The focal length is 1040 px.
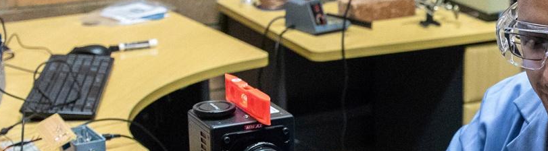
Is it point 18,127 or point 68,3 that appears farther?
point 68,3

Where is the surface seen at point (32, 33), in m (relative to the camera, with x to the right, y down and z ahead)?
(-0.64, -0.11, 2.90)

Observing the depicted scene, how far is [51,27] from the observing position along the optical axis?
2.97 metres

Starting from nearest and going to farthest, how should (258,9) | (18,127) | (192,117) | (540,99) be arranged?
1. (192,117)
2. (540,99)
3. (18,127)
4. (258,9)

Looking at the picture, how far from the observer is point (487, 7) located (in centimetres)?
284

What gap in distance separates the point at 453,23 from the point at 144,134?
905mm

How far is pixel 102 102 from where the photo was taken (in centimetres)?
219

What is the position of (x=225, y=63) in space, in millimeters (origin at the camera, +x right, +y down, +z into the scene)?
(-113, -28, 2485)

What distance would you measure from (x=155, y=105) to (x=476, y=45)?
2.89 ft

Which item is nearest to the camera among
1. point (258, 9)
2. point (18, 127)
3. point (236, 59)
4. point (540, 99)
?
point (540, 99)

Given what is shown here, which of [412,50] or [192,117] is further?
[412,50]

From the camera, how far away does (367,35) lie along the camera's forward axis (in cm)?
271

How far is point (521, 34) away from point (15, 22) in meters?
2.09

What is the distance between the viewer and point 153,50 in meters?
2.65

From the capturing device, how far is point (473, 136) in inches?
61.8

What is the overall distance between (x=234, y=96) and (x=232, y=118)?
0.06 m

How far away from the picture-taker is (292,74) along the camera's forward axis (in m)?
3.24

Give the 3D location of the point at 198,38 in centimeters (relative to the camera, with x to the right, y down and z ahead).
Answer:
(-19, -10, 276)

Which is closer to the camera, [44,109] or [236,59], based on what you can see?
[44,109]

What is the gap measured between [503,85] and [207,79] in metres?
1.07

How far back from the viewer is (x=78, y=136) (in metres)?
1.89

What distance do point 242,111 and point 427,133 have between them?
69.6 inches

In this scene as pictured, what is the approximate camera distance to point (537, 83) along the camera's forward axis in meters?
1.32
